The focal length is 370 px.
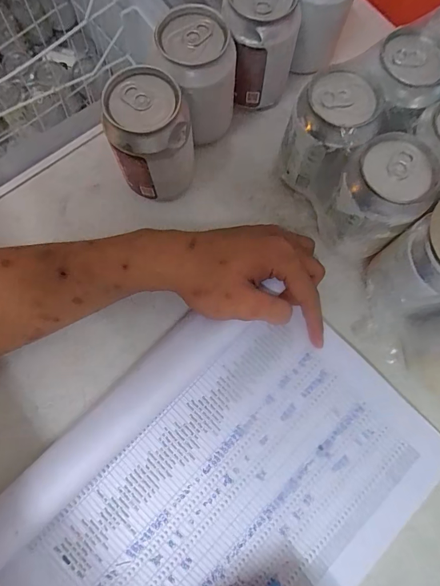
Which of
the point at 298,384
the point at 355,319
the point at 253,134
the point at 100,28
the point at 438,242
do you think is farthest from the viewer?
the point at 100,28

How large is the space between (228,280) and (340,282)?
12.3 centimetres

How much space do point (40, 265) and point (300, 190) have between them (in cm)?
22.6

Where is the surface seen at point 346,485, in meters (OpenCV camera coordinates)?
(0.096, 0.147, 0.281)

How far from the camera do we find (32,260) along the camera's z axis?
264 mm

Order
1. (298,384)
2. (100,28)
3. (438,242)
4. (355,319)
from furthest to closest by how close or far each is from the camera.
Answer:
(100,28) > (355,319) > (298,384) > (438,242)

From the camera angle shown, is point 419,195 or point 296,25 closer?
point 419,195

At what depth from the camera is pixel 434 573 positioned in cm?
27.4

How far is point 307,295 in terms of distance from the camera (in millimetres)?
281

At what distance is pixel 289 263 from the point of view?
265mm

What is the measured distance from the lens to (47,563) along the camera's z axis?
256 millimetres

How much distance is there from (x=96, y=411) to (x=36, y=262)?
0.378ft

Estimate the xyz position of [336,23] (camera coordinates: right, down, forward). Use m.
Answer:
(0.104, -0.240, 0.329)

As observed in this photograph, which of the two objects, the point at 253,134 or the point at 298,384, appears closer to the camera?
the point at 298,384

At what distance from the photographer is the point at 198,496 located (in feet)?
0.889

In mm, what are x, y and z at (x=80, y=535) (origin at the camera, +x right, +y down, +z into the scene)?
(-99, 172, 262)

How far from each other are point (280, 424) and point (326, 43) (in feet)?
1.126

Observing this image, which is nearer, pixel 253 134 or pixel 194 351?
pixel 194 351

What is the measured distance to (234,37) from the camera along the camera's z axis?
0.292 m

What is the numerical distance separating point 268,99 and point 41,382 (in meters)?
0.327

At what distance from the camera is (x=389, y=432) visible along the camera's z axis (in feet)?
0.946

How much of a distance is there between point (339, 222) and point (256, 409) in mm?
159

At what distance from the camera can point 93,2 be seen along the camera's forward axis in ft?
2.067
